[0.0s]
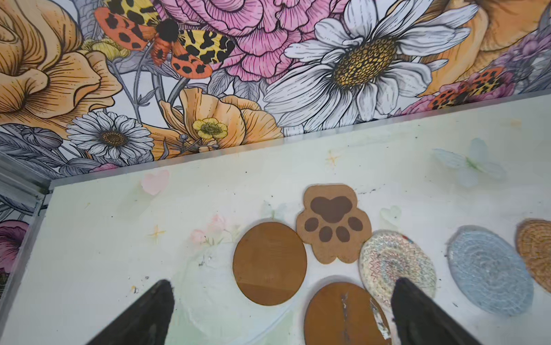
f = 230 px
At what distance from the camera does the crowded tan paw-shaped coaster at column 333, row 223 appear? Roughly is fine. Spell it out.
Thirty-seven centimetres
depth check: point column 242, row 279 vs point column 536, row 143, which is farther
Point column 536, row 143
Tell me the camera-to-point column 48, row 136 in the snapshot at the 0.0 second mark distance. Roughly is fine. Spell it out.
Forty centimetres
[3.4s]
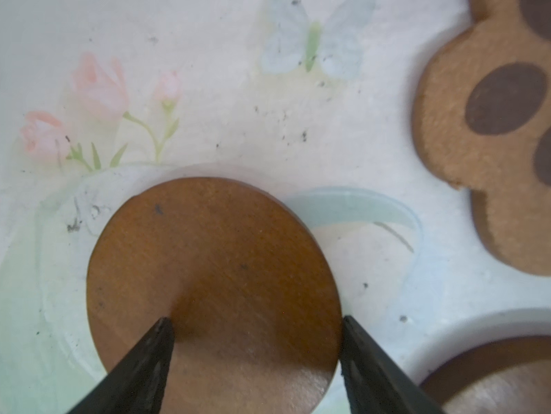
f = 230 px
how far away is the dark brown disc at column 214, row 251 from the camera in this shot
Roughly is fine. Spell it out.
Nine centimetres
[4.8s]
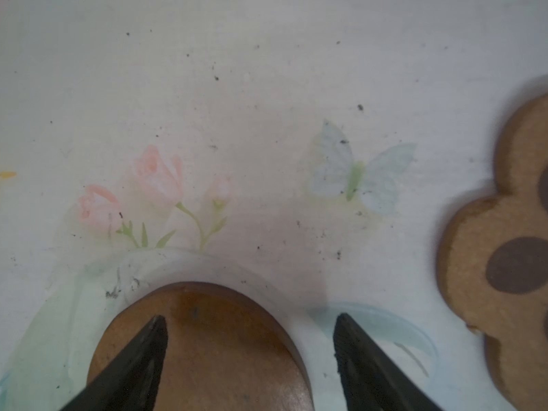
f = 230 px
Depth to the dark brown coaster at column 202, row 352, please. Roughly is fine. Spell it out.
Ten centimetres
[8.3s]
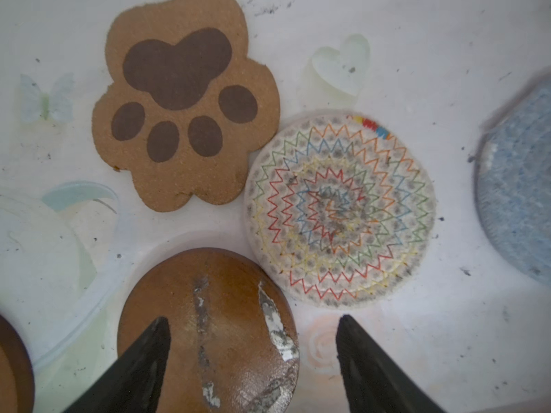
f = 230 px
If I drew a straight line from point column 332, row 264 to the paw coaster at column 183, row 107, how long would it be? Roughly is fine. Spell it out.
Thirteen centimetres
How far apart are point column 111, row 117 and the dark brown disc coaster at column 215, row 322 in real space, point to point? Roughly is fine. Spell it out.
Thirteen centimetres
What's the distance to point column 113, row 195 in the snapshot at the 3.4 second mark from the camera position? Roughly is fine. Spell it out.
Ten centimetres
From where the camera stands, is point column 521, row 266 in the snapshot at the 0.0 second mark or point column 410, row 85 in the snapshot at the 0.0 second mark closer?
Point column 521, row 266 in the snapshot at the 0.0 second mark
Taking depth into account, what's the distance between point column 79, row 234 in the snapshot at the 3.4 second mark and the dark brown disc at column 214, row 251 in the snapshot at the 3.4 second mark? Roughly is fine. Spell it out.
Seven centimetres
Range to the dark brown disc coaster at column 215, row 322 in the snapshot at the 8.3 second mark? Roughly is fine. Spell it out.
Fourteen centimetres
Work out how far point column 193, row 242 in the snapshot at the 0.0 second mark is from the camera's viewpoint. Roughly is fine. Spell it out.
Thirty-eight centimetres
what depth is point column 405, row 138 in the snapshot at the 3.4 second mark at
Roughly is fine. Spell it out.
Nine centimetres
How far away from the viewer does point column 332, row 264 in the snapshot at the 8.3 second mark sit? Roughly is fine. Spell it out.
Fourteen centimetres
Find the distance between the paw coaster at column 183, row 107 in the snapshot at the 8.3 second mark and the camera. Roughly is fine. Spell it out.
Fourteen centimetres
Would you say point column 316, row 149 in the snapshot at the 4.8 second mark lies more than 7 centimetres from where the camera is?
Yes
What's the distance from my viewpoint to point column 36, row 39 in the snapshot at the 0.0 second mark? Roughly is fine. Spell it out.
Twenty-seven centimetres
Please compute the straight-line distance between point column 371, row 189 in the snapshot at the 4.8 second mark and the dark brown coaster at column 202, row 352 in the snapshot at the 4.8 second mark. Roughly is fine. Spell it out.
Ten centimetres
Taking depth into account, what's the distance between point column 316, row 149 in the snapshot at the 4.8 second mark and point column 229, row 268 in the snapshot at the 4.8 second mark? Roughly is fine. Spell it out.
Seven centimetres
